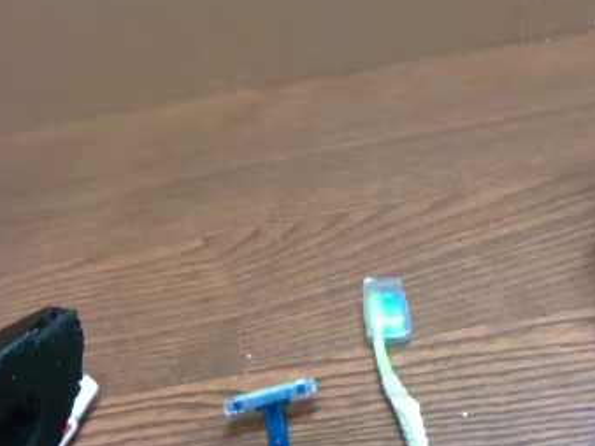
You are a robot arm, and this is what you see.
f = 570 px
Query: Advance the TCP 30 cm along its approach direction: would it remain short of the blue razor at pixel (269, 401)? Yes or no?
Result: no
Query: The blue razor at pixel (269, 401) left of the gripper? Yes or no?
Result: yes
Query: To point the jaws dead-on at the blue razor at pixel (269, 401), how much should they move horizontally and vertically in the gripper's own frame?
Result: 3.7 cm left, 15.0 cm down
